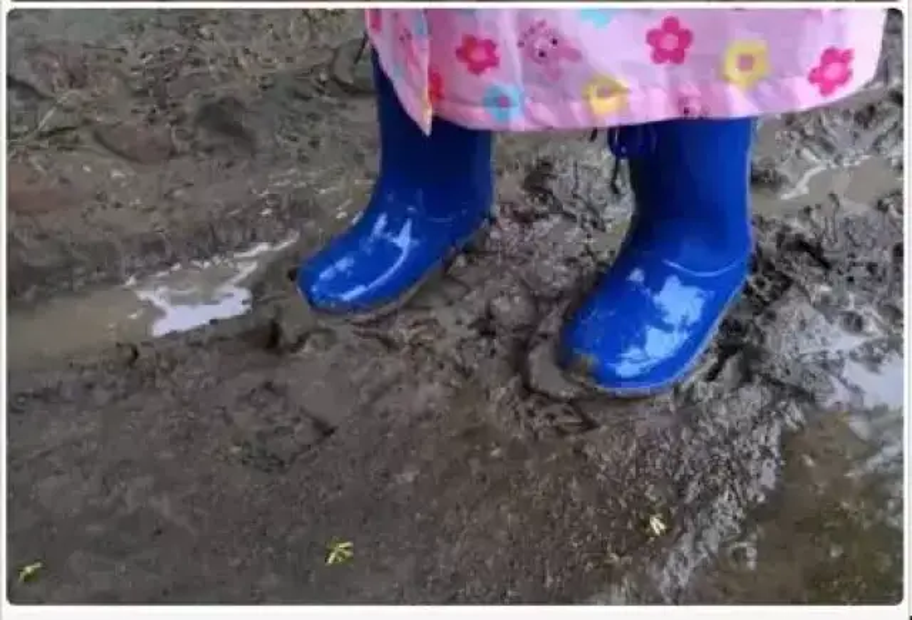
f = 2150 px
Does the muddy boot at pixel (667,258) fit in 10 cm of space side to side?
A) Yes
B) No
A

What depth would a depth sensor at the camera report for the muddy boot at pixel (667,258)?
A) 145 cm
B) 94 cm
A

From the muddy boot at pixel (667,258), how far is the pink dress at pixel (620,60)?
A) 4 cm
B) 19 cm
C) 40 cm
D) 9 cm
B

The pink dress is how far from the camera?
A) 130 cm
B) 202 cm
A

